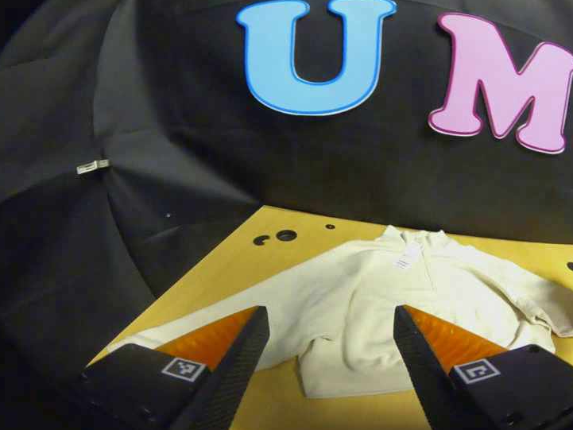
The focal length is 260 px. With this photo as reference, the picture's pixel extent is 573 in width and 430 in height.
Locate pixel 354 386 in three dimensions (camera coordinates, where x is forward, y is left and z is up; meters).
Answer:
(0.274, -0.078, -0.279)

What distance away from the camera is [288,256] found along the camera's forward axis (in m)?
0.576

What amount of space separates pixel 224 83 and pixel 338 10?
32.6 cm

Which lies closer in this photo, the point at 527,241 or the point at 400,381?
the point at 400,381

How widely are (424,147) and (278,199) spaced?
1.391 feet

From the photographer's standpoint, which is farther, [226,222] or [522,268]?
[226,222]

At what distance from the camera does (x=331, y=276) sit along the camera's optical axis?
19.89 inches

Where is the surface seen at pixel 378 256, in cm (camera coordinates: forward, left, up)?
(54.2, -20.5, -10.9)

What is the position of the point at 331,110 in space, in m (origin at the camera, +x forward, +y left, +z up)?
(0.476, -0.085, 0.245)

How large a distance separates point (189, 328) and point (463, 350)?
0.436 metres

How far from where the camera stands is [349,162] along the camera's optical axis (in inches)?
22.13

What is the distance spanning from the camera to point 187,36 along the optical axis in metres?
0.479

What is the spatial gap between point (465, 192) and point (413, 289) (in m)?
0.287

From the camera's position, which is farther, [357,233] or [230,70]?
[357,233]

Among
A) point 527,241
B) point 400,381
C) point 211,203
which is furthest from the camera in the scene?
point 211,203

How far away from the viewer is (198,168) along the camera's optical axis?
0.728 metres

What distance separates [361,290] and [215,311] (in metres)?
0.282

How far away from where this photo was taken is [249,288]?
0.483 meters

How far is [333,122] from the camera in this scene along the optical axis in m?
0.507

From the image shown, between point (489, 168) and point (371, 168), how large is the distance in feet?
0.915

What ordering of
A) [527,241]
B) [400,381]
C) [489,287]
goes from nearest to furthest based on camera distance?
1. [400,381]
2. [489,287]
3. [527,241]

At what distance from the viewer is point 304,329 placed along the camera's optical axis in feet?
1.228

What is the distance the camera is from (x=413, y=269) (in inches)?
19.48
